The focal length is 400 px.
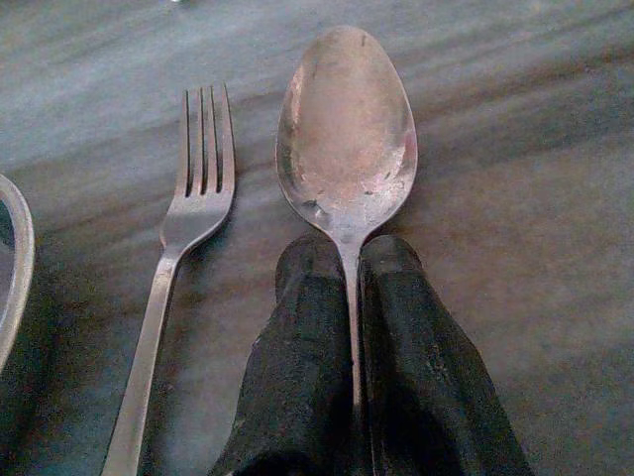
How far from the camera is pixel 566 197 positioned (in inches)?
3.84

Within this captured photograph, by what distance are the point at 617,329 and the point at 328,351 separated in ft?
0.196

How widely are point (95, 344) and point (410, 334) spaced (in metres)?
0.084

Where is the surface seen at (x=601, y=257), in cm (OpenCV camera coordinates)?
(6.3, 0.6, 8.8)

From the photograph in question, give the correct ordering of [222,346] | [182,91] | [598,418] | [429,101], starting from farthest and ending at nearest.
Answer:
[182,91] → [429,101] → [222,346] → [598,418]

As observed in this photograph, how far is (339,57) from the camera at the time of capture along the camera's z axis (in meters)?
0.120

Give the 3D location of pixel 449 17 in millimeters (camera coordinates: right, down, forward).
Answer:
(49, -78, 145)

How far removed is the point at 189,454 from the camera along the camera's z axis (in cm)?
8.2

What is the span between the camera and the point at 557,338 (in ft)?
0.260

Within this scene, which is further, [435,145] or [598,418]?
[435,145]

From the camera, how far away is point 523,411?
0.072 m

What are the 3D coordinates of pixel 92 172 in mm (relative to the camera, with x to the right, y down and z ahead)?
(-82, -22, 147)

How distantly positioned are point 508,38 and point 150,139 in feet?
0.425

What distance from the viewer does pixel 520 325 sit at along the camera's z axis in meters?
0.081

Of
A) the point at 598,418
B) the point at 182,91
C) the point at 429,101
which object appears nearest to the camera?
the point at 598,418

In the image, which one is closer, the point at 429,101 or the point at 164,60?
the point at 429,101

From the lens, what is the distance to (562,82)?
4.61 inches

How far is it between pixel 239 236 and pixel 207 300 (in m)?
0.020

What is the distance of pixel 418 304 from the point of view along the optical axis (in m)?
0.073

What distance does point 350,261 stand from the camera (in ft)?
0.345

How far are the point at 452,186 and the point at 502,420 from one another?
0.061 metres

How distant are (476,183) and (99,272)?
0.110 m

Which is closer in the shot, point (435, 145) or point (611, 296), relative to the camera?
point (611, 296)
